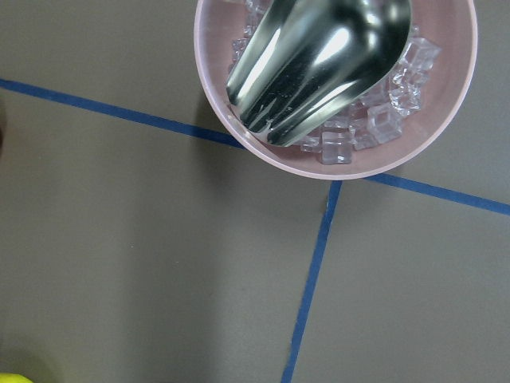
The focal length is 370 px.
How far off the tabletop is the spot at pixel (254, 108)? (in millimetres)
63 mm
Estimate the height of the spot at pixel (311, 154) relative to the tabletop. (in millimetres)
44 mm
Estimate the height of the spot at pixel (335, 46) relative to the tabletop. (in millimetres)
77 mm
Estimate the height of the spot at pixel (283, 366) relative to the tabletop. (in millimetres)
0 mm
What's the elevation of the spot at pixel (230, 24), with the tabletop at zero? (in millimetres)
46 mm
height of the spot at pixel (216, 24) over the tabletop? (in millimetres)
67 mm
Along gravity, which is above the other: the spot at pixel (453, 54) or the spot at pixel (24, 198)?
The spot at pixel (453, 54)
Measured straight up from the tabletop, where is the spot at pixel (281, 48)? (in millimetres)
76 mm
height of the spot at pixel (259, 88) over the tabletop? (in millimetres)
69 mm
